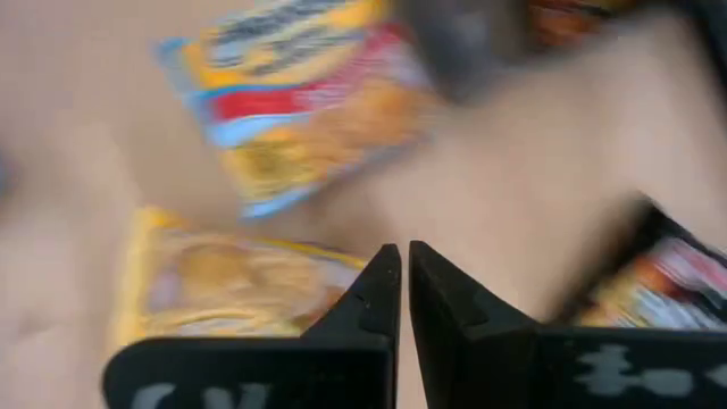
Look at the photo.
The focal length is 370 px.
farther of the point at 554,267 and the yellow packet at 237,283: the point at 554,267
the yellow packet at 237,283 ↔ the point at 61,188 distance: 5 inches
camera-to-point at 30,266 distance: 9 inches
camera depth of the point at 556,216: 9 inches
